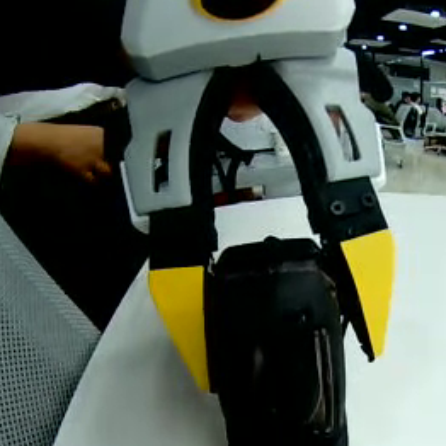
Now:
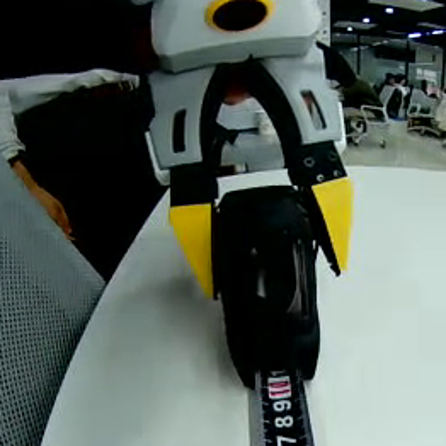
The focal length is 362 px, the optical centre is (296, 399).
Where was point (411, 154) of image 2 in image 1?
[428, 173]
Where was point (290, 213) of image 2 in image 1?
[311, 286]
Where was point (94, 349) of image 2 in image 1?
[84, 416]
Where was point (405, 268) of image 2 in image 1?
[440, 321]
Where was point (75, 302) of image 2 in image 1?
[68, 352]
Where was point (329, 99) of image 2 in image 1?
[363, 118]
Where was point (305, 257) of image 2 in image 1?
[330, 349]
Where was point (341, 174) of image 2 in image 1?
[380, 225]
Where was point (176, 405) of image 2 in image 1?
out of view
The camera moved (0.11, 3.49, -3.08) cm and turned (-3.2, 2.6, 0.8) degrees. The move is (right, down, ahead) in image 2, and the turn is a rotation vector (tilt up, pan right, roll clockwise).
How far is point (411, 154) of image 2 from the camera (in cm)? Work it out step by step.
In image 1: (428, 173)
Lens distortion: too large to triangulate
Depth ≈ 294.9 cm
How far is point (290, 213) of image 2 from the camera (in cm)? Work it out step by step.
In image 1: (311, 286)
Lens distortion: too large to triangulate
Depth ≈ 14.0 cm
